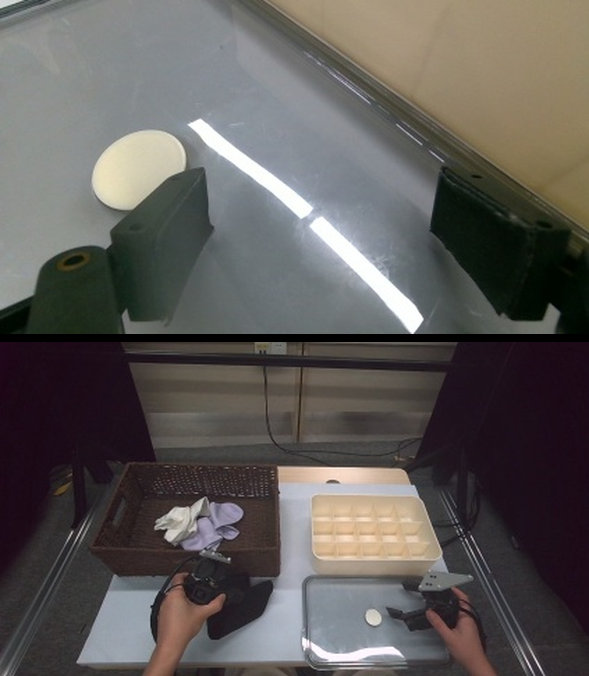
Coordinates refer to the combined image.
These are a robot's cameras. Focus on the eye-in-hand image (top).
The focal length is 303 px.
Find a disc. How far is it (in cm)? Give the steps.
Location: (141, 167)
Edges: (96, 196), (173, 137)
Size in pixels = √((173 - 96)² + (196 - 137)²) = 97 px
Real size ≈ 3.5 cm
Depth = focal length · real size / size in pixels = 303 · 3.5 / 97 = 10.9 cm
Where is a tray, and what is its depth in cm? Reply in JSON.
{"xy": [278, 83], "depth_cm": 14.2}
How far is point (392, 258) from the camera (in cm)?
10.1
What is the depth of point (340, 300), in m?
0.10
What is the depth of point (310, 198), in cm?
11.2
